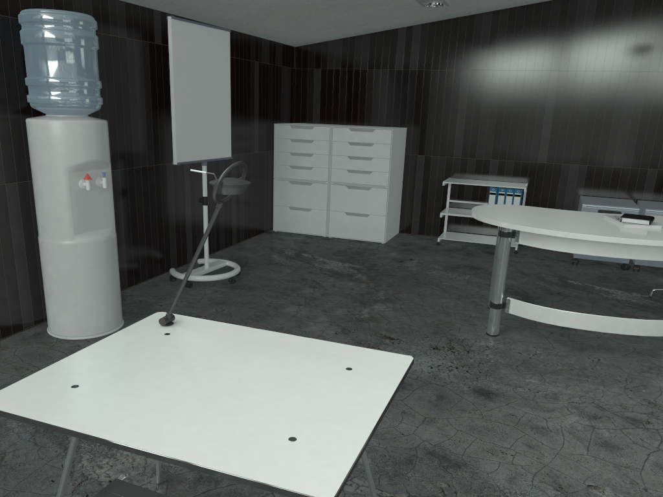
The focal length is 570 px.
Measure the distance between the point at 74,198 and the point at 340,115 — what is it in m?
3.81

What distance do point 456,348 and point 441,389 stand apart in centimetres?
54

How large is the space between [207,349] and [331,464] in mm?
644

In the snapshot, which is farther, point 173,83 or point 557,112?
point 557,112

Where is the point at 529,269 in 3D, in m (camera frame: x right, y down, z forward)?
(1.78, 0.19, 5.16)

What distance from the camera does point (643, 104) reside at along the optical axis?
5365mm

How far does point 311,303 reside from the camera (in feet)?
13.3

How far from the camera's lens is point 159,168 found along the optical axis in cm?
442

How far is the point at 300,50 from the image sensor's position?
6425mm

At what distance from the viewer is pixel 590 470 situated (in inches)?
90.0

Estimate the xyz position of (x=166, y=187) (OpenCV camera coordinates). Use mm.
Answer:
(-1304, -482, 4525)

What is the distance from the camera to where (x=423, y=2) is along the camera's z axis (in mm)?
4240

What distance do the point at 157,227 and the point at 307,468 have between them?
3631 millimetres

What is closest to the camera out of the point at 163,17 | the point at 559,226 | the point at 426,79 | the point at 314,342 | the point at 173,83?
the point at 314,342

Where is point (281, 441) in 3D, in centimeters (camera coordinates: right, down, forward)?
(-11, 42, 125)

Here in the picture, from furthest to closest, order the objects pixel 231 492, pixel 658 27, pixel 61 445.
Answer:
pixel 658 27
pixel 61 445
pixel 231 492

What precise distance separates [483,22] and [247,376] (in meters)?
5.21

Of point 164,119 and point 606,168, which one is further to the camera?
point 606,168

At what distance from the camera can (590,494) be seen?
84.6 inches

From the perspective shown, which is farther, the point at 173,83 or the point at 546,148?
the point at 546,148

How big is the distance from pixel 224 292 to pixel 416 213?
2.82 m

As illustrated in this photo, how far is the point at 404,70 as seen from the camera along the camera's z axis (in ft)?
19.9

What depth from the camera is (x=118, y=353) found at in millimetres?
1640
